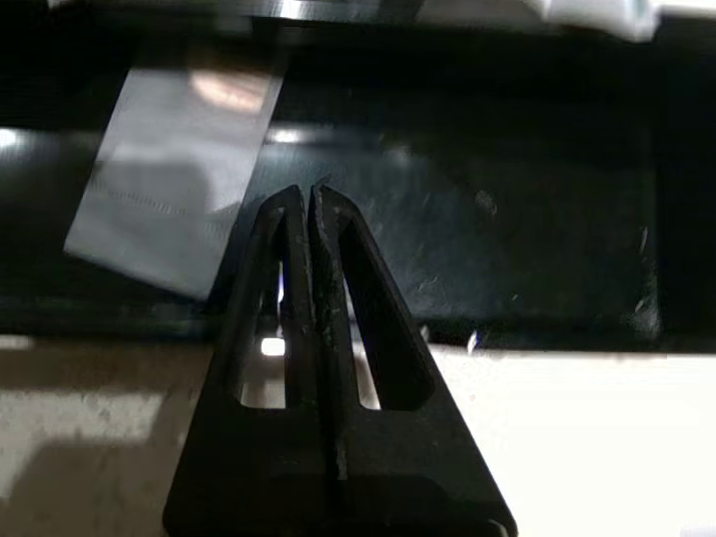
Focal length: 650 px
Q1. How far does the camera sit from the spot at pixel [223, 127] (metres)? Use a full sentence.
A1. In this image, the depth of the spot at pixel [223, 127] is roughly 0.163 m.

Q2. How far does the camera sit from the spot at pixel [206, 101] (metres)? Use a full sentence.
A2. In this image, the depth of the spot at pixel [206, 101] is roughly 0.161 m.

Q3. How far does the camera sit from the spot at pixel [618, 221] (metres)? Use a full sentence.
A3. In this image, the depth of the spot at pixel [618, 221] is roughly 0.200 m.

Q4. How far does the camera sit from the spot at pixel [626, 66] (metres)? Use a full sentence.
A4. In this image, the depth of the spot at pixel [626, 66] is roughly 0.157 m.

